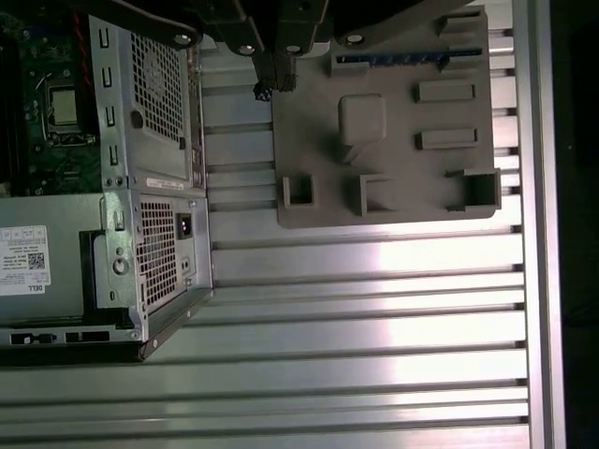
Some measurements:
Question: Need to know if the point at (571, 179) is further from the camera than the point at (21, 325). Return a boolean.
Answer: True

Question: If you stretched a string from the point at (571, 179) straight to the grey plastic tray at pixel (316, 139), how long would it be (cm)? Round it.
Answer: ~119 cm.

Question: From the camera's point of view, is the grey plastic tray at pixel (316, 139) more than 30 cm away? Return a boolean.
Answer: True

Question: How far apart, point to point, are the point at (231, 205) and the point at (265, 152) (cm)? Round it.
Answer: ~6 cm.

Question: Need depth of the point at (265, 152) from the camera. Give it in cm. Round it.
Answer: ~38 cm.

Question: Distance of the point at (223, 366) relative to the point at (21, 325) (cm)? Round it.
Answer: ~21 cm.

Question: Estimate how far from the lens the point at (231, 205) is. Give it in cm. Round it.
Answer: ~38 cm.

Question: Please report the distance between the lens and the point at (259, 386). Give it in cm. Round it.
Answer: ~39 cm.

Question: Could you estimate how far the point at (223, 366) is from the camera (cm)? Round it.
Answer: ~39 cm.

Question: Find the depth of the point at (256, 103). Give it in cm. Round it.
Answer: ~38 cm.

